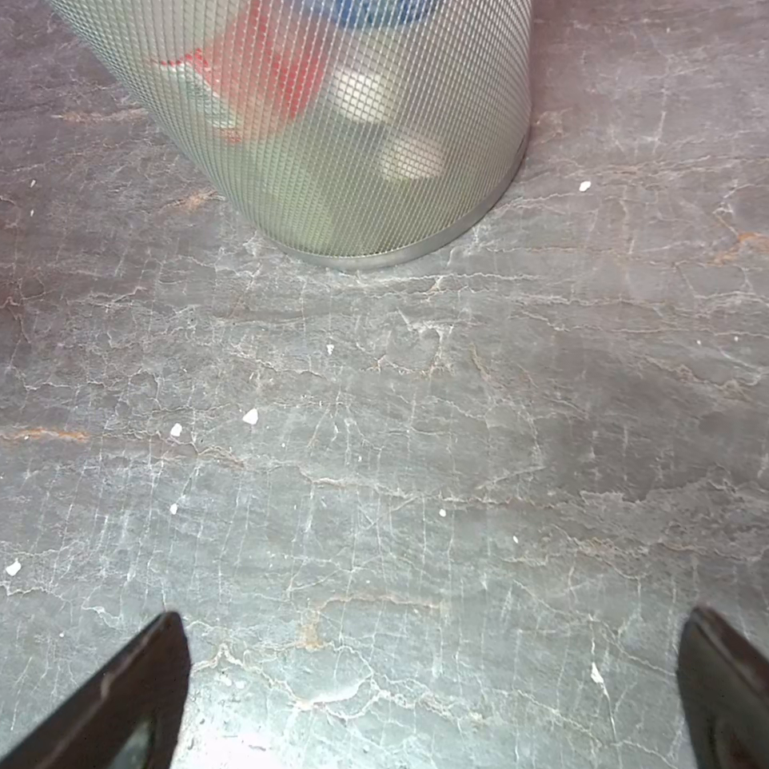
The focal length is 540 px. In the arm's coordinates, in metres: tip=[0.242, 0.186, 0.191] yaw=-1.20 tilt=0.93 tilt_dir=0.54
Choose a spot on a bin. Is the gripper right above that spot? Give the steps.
Bin: pixel (304, 12)
Going straight down, the gripper lands at: (508, 620)
Error right in the image ≈ -0.042 m
Error up in the image ≈ 0.182 m
Image right, in the arm's axes = (cos(yaw), sin(yaw)) = (cos(-1.20), sin(-1.20)) = (0.362, -0.932)
Image up, in the arm's axes = (-sin(yaw), cos(yaw)) = (0.932, 0.362)
Move = error right * image right + error up * image up = -0.042 * (0.362, -0.932) + 0.182 * (0.932, 0.362) = (0.154, 0.105) m
Goal = tip + move = (0.242, 0.186) + (0.154, 0.105) = (0.396, 0.291) m
Length of the move = sqrt(0.154^2 + 0.105^2) = 0.186 m
Lined up (within 0.02 m)? 0.186 >= 0.02, so no
